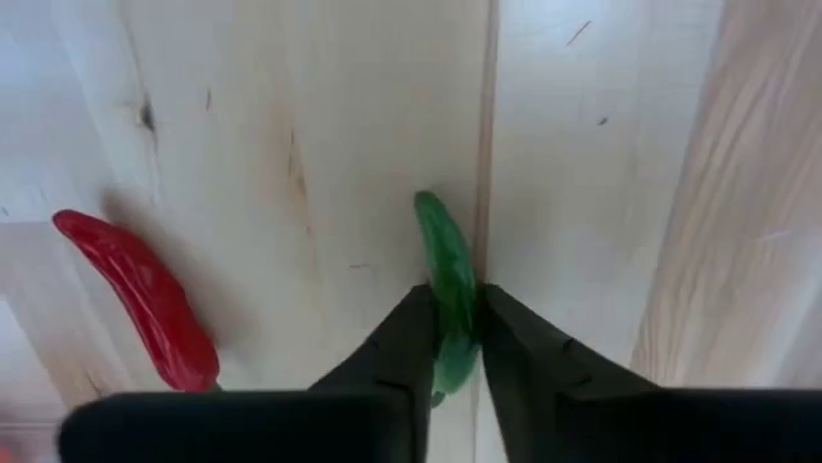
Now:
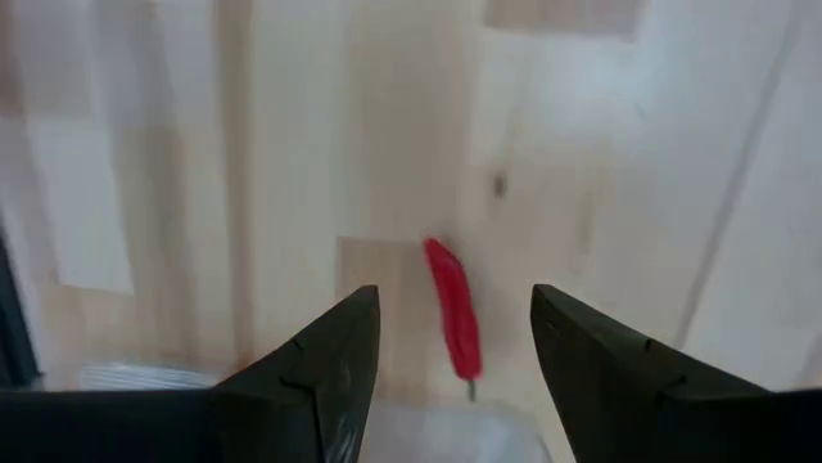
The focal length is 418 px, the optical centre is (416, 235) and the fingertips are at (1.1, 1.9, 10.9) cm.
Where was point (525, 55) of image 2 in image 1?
out of view
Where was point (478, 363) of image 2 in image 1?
[210, 357]
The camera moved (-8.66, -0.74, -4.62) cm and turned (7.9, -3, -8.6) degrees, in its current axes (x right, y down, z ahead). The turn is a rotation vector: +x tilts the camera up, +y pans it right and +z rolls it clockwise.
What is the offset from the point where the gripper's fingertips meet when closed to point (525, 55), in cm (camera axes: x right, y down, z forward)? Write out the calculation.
Same point in image 1: out of view, so can't triangulate
Depth by eye ~ 12.9 cm
Right of the camera = (x - centre x) * depth / focal length = (525 - 416) * 12.9 / 418 = 3.4 cm
Down from the camera = (y - centre y) * depth / focal length = (55 - 235) * 12.9 / 418 = -5.6 cm
From the fingertips = (right, down, depth) - fingertips = (3.4, -5.6, 12.9) - (1.1, 1.9, 10.9) = (2.3, -7.5, 2.0) cm
Between the fingers? no
